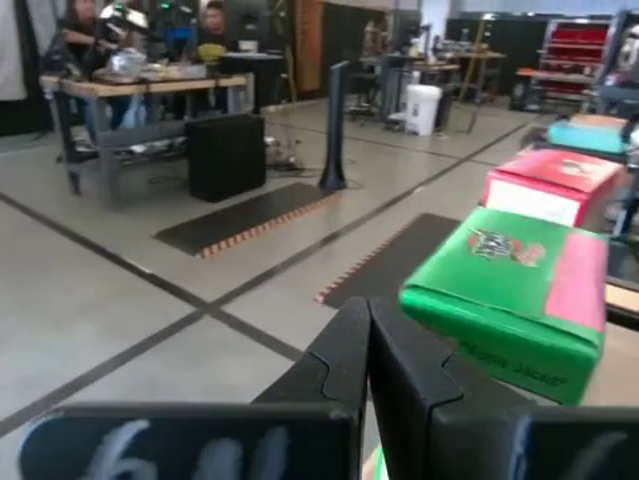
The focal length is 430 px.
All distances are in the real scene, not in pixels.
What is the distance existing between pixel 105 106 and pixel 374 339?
10.355ft

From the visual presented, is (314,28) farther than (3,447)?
Yes

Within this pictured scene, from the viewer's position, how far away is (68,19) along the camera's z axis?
10.244ft

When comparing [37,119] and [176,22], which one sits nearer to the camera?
[176,22]

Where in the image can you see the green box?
[509, 294]

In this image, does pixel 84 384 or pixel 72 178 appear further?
pixel 72 178

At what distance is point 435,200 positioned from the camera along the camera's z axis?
3.334 metres

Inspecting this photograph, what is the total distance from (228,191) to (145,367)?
1.834 m

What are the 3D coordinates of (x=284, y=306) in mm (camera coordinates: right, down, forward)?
(-162, 306, 2008)

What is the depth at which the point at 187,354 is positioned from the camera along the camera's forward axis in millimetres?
1697

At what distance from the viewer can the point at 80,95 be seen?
9.005ft

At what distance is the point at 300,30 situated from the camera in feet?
17.347

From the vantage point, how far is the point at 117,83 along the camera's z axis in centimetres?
278.1

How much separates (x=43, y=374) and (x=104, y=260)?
0.864 m

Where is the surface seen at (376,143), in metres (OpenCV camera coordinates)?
(0.654, -1.110, 4.962)

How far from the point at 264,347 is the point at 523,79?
235.01 inches

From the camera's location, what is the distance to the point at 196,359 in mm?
1667

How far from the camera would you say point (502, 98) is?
6203 mm
